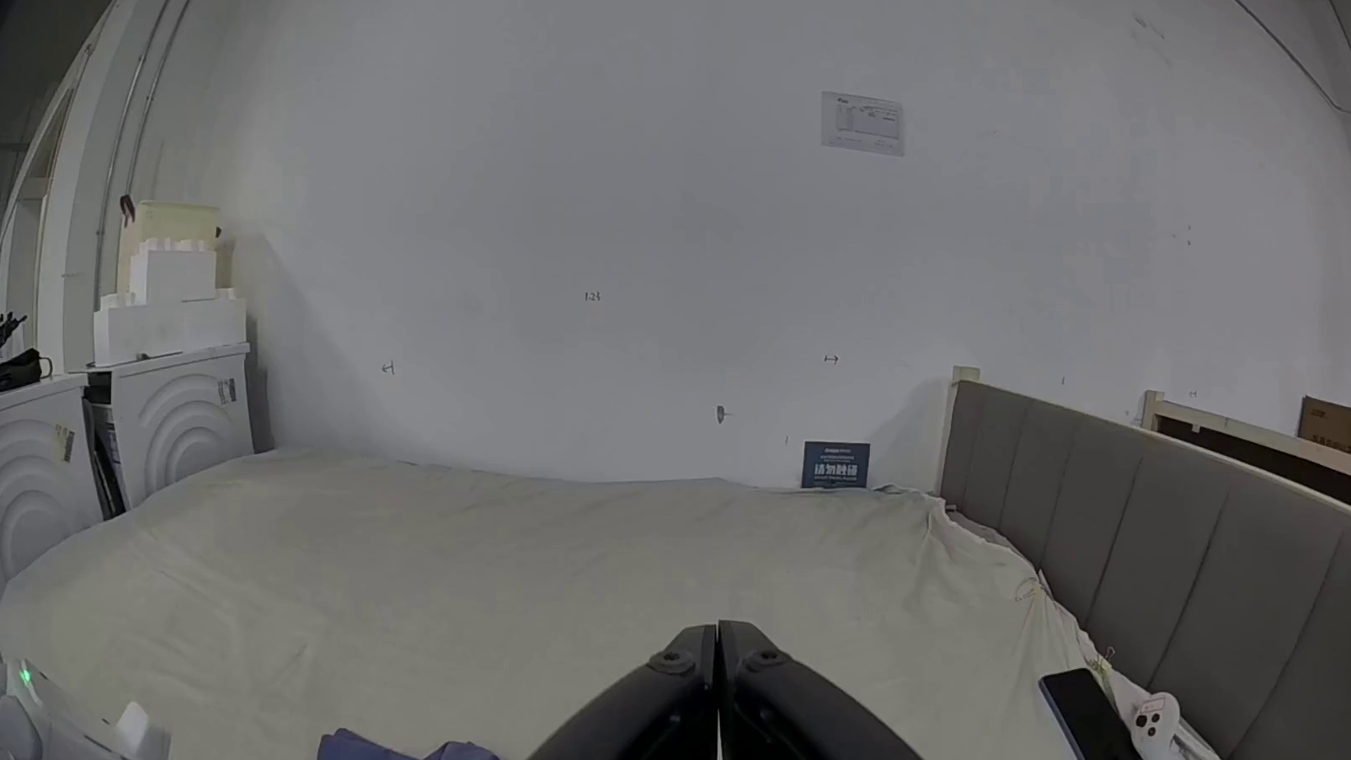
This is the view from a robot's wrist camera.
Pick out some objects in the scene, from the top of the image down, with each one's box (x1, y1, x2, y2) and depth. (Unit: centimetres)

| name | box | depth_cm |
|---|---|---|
| white paper notice | [822, 92, 904, 156] | 106.0 |
| dark blue sign | [801, 442, 870, 489] | 123.1 |

